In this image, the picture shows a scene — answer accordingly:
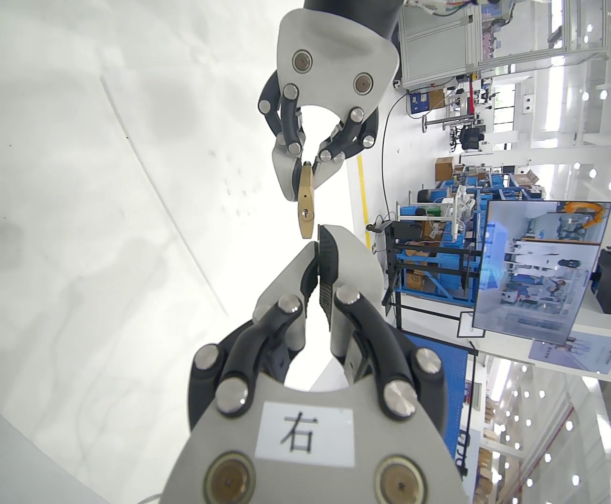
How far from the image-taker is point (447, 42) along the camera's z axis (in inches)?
95.88

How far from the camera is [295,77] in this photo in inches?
5.78

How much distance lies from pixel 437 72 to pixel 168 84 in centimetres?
345.9

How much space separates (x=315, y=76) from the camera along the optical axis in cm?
14.5

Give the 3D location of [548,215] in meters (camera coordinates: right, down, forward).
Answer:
(1.796, -0.171, 1.614)

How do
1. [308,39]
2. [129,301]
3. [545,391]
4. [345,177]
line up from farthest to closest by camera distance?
[545,391], [345,177], [129,301], [308,39]

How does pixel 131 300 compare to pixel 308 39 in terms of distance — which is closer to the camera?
pixel 308 39

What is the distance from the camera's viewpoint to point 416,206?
345.9cm

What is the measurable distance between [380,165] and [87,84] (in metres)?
2.911

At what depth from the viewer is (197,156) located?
0.262 m

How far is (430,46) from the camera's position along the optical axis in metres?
2.542

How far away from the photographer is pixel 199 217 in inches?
10.73

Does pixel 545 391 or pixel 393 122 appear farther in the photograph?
pixel 545 391

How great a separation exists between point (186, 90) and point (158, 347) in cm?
29.4

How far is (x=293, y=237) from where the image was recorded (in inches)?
16.11

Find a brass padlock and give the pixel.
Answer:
(305, 209)

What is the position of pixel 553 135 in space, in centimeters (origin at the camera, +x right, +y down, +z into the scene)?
(539.5, -228.2, 463.5)

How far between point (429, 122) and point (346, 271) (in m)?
5.487
